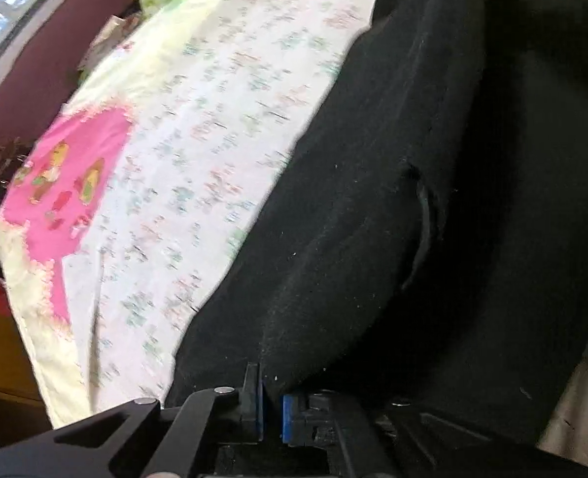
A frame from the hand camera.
Q: Taking 6.6 inches as the threshold, is the bed @ column 218, row 109 beyond it from the camera? (yes/no)
A: Yes.
Q: Could you tell me how far apart pixel column 165, row 105 and the bed @ column 218, row 109 really are, in inches? Just the number.
A: 5.2
Q: How far apart, point to point, are pixel column 177, row 120 and pixel column 153, row 288, in inches? Just the number.
A: 9.3
Q: Pixel column 40, row 343 — depth, in inches? Just the number.
A: 16.7
Q: Which object has the greater depth, pixel column 42, row 168 or pixel column 111, row 233?
A: pixel column 42, row 168
Q: Is pixel column 165, row 105 nearer to the point the photo was taken from than pixel column 153, row 288? (yes/no)
A: No.
Q: Find the depth of pixel column 89, row 462. (in inches) Just the number.
A: 2.1
